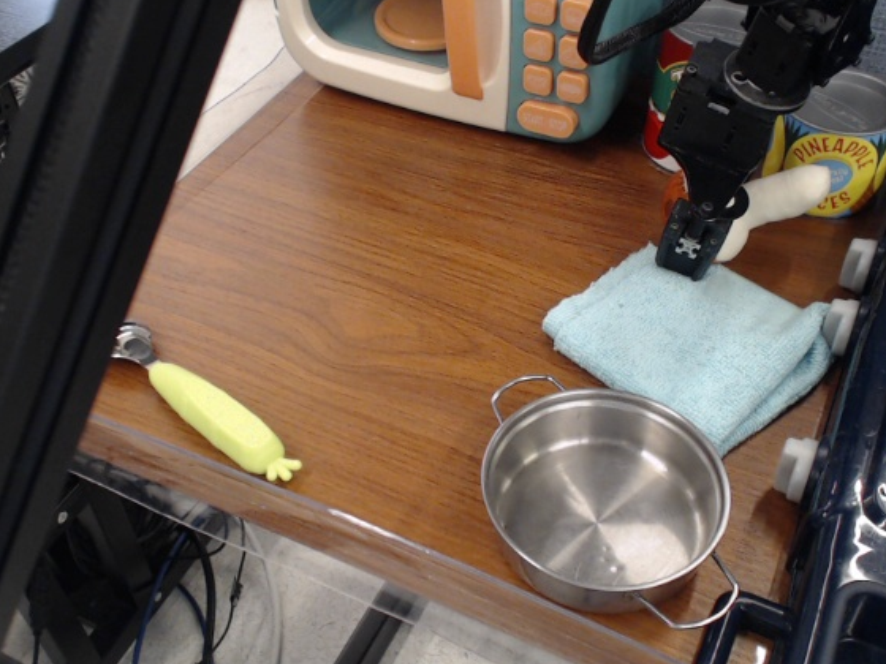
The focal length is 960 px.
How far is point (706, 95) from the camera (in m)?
0.438
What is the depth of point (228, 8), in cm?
15.7
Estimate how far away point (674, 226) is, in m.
0.468
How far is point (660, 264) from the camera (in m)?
0.504
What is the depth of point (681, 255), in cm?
49.3
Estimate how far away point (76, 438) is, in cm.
17.2
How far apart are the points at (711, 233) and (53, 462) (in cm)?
35.4
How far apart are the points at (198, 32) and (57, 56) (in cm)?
2.2
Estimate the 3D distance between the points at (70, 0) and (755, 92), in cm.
33.9
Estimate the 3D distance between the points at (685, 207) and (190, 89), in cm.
34.0
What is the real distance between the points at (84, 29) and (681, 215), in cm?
35.1
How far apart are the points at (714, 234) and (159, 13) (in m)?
0.353
